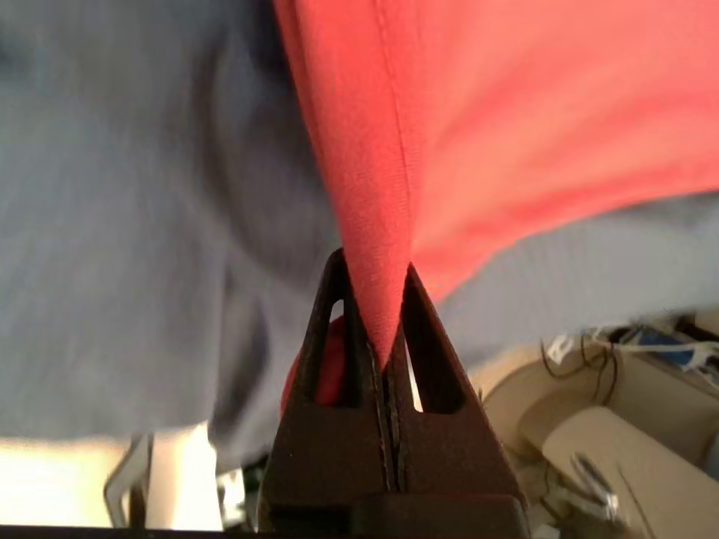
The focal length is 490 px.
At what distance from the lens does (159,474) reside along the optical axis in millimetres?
608

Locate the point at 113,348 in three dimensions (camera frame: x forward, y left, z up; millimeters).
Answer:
(164, 86, -28)

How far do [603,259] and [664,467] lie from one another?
3.569 ft

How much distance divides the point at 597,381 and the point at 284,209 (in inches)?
57.84

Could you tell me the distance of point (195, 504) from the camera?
2.107 ft

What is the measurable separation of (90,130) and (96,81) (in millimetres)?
23

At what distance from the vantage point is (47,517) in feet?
2.52

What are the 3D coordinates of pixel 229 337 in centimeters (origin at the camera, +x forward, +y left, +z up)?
(18.4, 5.0, -2.6)

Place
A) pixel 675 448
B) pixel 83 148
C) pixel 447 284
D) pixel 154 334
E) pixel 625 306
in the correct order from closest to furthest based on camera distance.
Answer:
1. pixel 83 148
2. pixel 154 334
3. pixel 447 284
4. pixel 625 306
5. pixel 675 448

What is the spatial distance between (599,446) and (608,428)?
69 millimetres

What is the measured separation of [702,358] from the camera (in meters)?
1.36

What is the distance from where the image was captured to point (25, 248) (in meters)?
0.14

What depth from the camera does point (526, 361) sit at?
126.8 centimetres

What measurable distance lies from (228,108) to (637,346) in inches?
59.91

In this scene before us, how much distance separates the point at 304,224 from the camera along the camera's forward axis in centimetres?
16.5

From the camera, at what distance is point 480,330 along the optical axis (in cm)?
28.5

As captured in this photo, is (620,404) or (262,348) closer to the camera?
(262,348)

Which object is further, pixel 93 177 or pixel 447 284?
pixel 447 284

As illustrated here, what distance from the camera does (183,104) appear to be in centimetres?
13.0

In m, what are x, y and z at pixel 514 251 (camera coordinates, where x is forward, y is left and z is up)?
(0.254, -0.078, 0.009)

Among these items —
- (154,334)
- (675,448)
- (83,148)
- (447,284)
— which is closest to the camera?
(83,148)

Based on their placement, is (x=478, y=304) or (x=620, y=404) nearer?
(x=478, y=304)

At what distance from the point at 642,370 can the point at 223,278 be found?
1.51m
